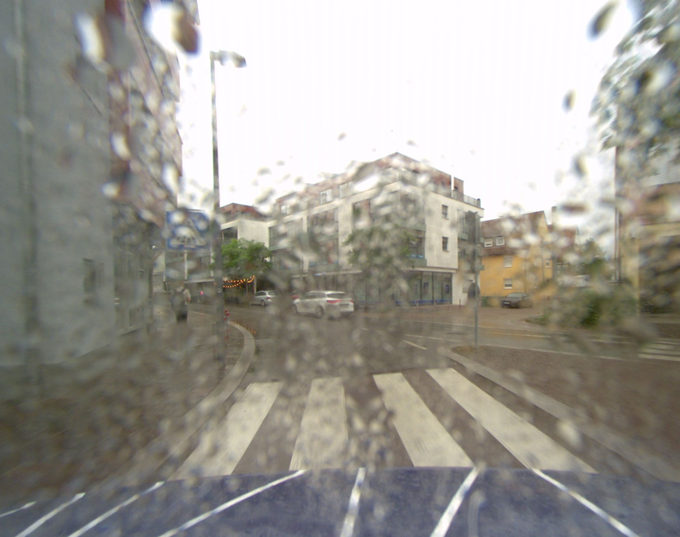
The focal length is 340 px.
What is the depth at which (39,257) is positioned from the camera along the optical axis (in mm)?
4943

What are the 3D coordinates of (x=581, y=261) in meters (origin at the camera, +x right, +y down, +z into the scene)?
(34.12, -1.00, 45.39)

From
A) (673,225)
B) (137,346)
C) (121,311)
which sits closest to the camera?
(121,311)

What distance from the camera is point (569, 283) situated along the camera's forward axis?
17.7 m

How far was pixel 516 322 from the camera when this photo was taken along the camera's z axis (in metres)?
14.9

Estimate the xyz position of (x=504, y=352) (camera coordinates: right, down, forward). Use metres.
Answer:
(3.89, 1.96, 7.51)

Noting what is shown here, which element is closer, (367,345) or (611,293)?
(367,345)

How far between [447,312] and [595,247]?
3565cm

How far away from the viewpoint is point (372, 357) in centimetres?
791

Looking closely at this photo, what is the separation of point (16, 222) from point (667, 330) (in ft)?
52.7

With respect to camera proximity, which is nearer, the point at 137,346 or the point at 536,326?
the point at 137,346

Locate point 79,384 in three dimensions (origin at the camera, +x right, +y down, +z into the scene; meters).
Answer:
(-4.11, 1.86, 5.55)

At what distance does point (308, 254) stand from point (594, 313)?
90.4 ft

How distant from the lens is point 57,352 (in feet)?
16.5

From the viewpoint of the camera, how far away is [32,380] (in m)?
4.82

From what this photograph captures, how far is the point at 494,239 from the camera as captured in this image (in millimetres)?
43322

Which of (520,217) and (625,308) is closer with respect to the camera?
(625,308)

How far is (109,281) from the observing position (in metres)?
7.23

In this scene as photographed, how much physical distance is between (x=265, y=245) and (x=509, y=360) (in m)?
30.6

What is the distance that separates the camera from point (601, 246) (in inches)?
1771

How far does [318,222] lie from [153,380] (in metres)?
31.3

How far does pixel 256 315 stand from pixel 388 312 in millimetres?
8914

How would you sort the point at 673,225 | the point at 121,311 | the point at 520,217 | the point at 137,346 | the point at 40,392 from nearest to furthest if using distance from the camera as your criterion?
the point at 40,392, the point at 121,311, the point at 137,346, the point at 673,225, the point at 520,217
